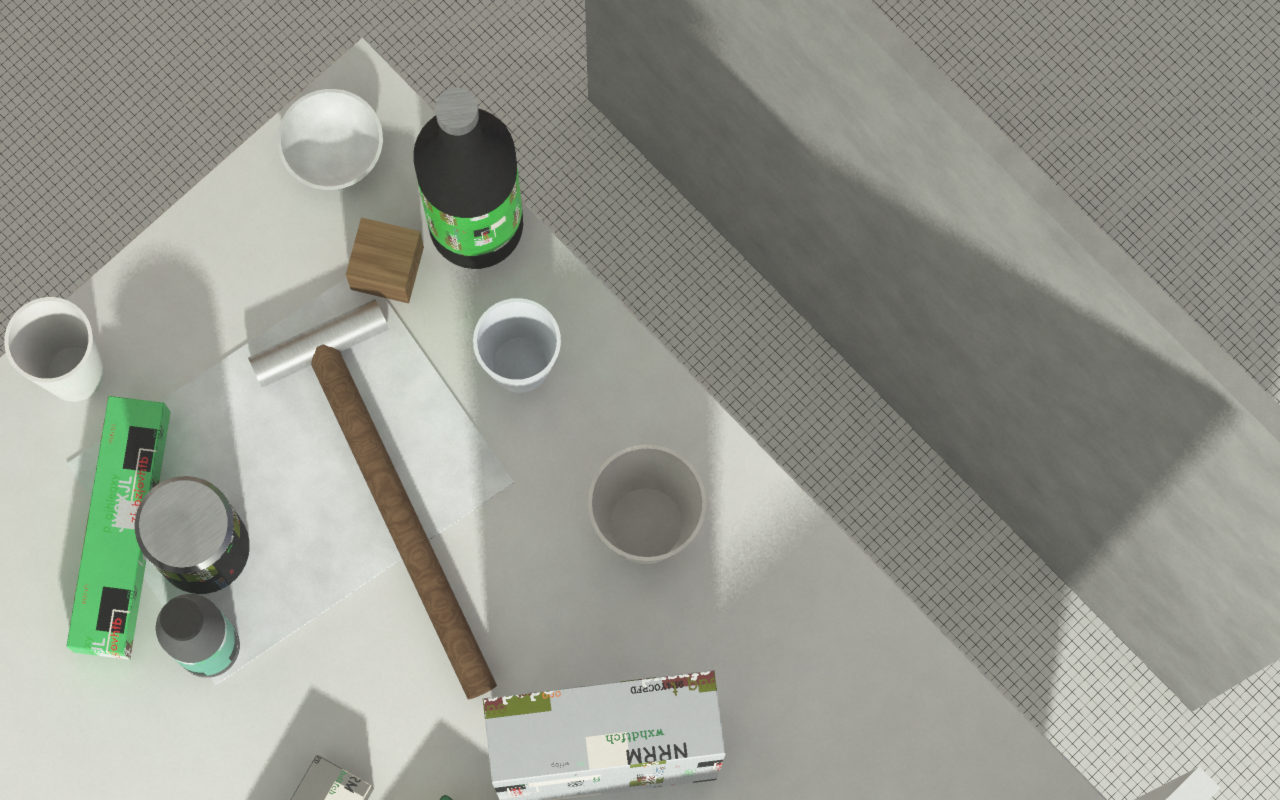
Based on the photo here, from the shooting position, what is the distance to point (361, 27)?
127.08 inches

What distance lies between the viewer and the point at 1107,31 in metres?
3.23

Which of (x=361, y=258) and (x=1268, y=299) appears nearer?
(x=361, y=258)

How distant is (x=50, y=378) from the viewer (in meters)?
2.40

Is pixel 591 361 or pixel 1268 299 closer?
pixel 591 361

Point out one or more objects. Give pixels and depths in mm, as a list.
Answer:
- bottle [197, 635]: 2226 mm
- box [114, 528]: 2340 mm

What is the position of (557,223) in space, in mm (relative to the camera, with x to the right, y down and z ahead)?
(-86, -185, 3183)

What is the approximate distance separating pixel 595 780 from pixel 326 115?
597 millimetres

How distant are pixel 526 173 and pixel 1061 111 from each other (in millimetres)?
570

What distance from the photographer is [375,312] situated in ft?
7.83

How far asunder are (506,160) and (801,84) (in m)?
0.39

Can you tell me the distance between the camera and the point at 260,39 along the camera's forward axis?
3.22m

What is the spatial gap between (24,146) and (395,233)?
0.95m

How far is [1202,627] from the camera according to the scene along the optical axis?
9.194 ft

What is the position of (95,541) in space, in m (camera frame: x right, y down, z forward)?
(-0.419, 0.109, 2.338)

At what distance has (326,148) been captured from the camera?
2441 millimetres

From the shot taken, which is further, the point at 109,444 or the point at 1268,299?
the point at 1268,299

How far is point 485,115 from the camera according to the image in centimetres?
223.8
